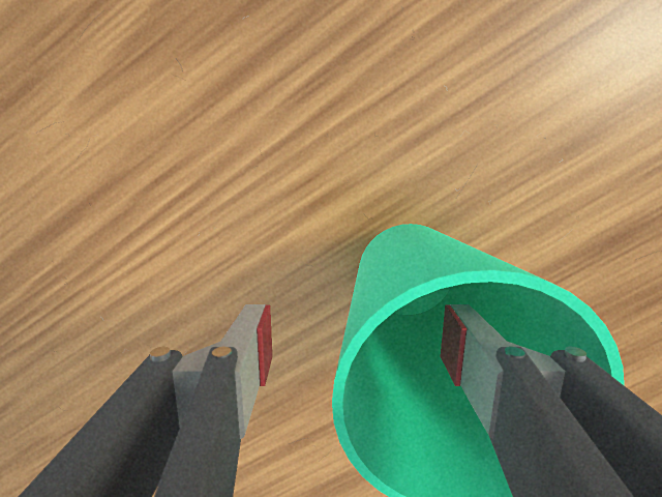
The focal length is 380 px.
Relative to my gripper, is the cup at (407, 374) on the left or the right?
right
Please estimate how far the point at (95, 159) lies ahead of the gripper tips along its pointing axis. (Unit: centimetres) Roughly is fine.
9 centimetres
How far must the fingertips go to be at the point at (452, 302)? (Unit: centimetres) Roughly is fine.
9 centimetres
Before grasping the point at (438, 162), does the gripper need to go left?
no
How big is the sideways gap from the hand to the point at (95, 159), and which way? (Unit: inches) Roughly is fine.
left: 5 inches
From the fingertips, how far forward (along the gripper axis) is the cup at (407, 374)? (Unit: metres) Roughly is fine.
0.03 metres
